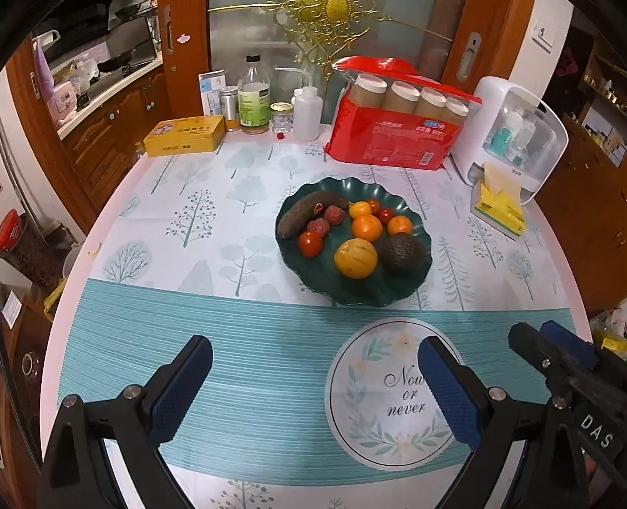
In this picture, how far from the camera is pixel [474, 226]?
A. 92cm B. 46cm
B. 46cm
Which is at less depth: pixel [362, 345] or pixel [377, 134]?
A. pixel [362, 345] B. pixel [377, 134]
A. pixel [362, 345]
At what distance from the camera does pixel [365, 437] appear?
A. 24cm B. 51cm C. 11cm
A. 24cm
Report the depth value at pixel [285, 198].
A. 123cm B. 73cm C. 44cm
C. 44cm
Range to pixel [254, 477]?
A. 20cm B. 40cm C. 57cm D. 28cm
A. 20cm
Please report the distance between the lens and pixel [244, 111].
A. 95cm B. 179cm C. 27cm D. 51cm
D. 51cm
